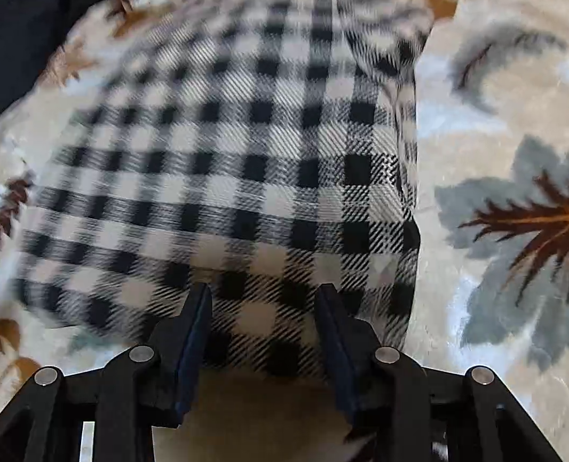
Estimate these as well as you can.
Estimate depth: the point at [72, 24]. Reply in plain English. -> Approximately 16.3 inches.
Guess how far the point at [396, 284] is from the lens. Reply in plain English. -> Approximately 4.4 inches.
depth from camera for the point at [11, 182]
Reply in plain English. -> Around 10.4 inches.
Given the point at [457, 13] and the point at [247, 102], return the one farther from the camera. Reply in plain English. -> The point at [457, 13].
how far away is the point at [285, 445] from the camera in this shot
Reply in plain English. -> Approximately 4.7 inches.
